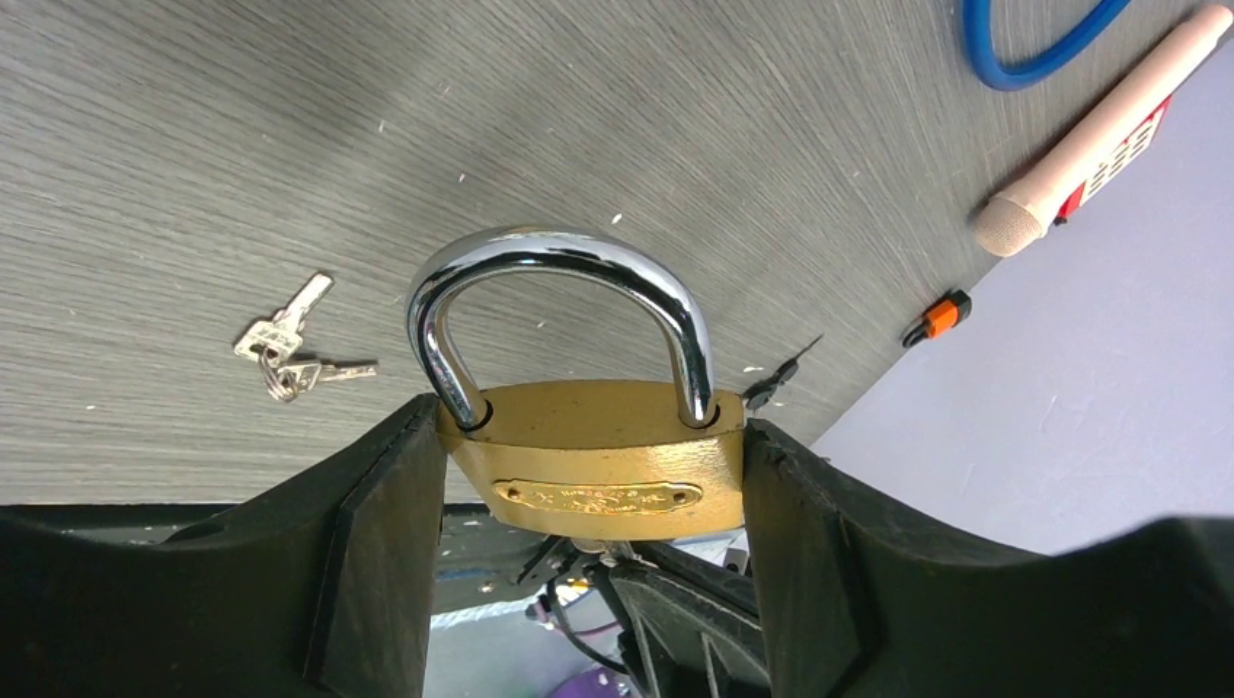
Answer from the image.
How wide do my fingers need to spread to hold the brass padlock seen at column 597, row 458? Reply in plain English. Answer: 2.3 inches wide.
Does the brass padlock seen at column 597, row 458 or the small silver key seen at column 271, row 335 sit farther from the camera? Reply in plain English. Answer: The small silver key lies farther out.
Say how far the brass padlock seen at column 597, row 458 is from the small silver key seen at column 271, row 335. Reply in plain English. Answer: It comes to 5.8 inches.
